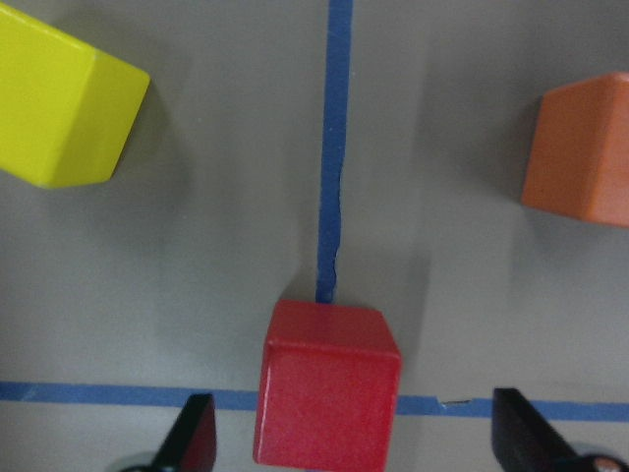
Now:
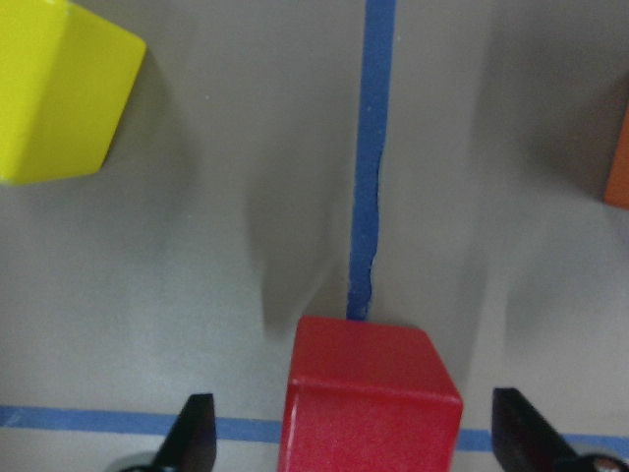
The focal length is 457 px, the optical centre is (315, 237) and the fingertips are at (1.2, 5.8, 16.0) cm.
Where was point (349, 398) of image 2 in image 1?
[313, 355]
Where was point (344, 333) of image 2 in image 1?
[313, 312]
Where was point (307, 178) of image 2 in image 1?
[281, 185]
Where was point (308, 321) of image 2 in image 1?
[283, 303]
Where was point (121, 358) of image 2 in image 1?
[125, 338]
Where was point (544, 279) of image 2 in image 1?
[477, 268]
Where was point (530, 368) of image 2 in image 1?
[468, 342]
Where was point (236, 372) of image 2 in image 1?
[223, 349]
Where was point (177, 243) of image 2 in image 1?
[174, 239]
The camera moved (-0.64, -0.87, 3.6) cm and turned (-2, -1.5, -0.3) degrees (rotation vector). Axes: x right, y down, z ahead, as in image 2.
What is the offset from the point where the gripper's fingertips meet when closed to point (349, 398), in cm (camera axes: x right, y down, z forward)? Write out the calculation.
In image 1: (313, 355)
Lens distortion: small
Corrected for the turn = (313, 355) rotated by (2, 1.5, 0.3) degrees = (324, 338)
Parallax in y = 338 − 398 = -60 px
Pixels from centre = 338 − 237 = 101 px
Depth = (focal length × move down − pixels from centre × move ahead) ÷ parallax = (457 × (-0.87) − 101 × 3.6) ÷ (-60) = (-397.59 − 363.6) ÷ (-60) = -761.19 ÷ (-60) = 12.7 cm
Right of the camera = (x − centre x) × depth ÷ focal length = (349 − 315) × 12.7 ÷ 457 = 0.9 cm
Down from the camera = (y − centre y) × depth ÷ focal length = (398 − 237) × 12.7 ÷ 457 = 4.5 cm
Offset = (right, down, depth) − fingertips = (0.9, 4.5, 12.7) − (1.2, 5.8, 16.0) = (-0.3, -1.3, -3.3) cm
If I closed now, would that point be between the fingertips? maybe
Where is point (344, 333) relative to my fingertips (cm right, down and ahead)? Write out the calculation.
In image 1: (313, 312)
Lens distortion: small
Corrected for the turn = (313, 312) rotated by (2, 1.5, 0.3) degrees = (325, 296)
Parallax in y = 296 − 333 = -37 px
Pixels from centre = 296 − 237 = 59 px
Depth = (focal length × move down − pixels from centre × move ahead) ÷ parallax = (457 × (-0.87) − 59 × 3.6) ÷ (-37) = (-397.59 − 212.4) ÷ (-37) = -609.99 ÷ (-37) = 16.5 cm
Right of the camera = (x − centre x) × depth ÷ focal length = (344 − 315) × 16.5 ÷ 457 = 1.0 cm
Down from the camera = (y − centre y) × depth ÷ focal length = (333 − 237) × 16.5 ÷ 457 = 3.5 cm
Offset = (right, down, depth) − fingertips = (1.0, 3.5, 16.5) − (1.2, 5.8, 16.0) = (-0.2, -2.3, 0.5) cm
If I closed now, would that point be between the fingertips? no
